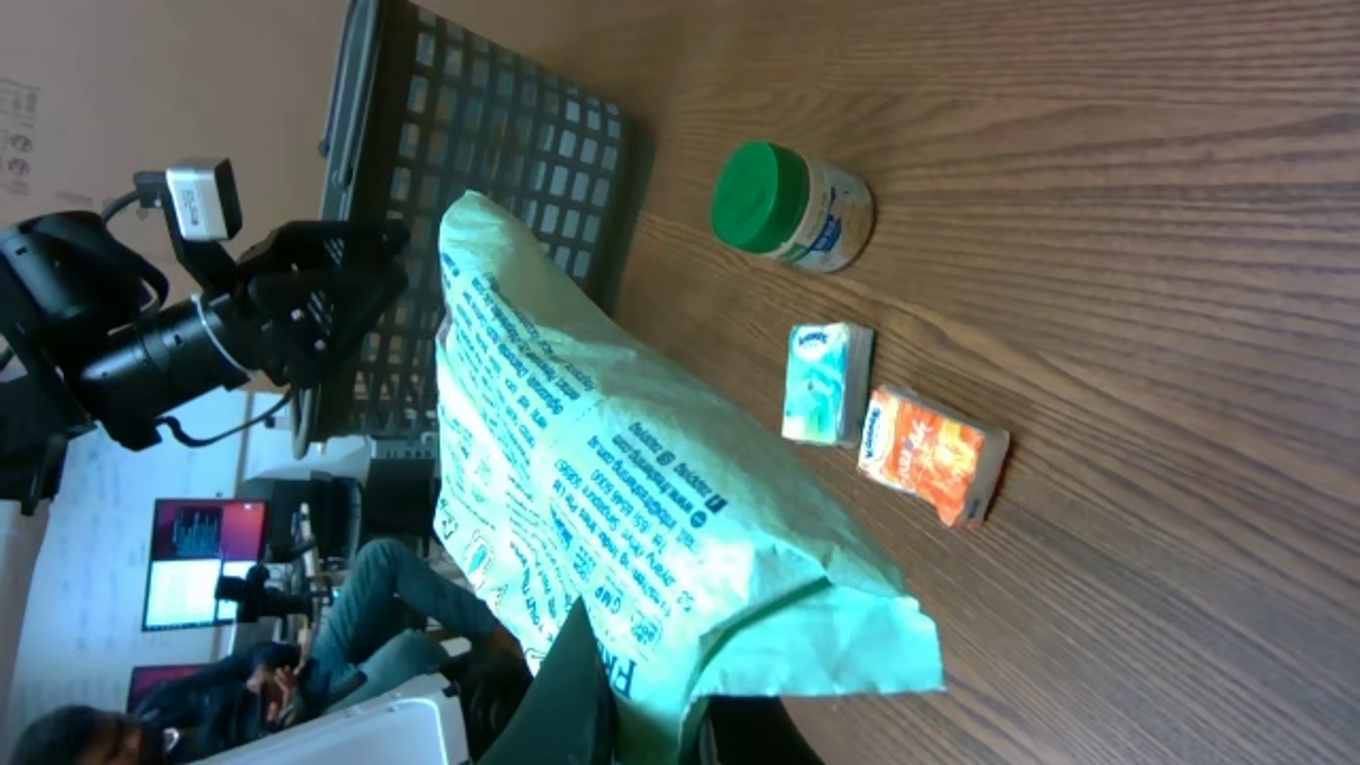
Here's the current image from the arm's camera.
### Estimate the offset from the camera to the jar in mm, expressed along x right, y down, z forward.
(68, -102, 399)

### Find the orange Kleenex pack in the camera frame (x right, y down, z forward) and report its coordinates in mm.
(131, 38, 349)

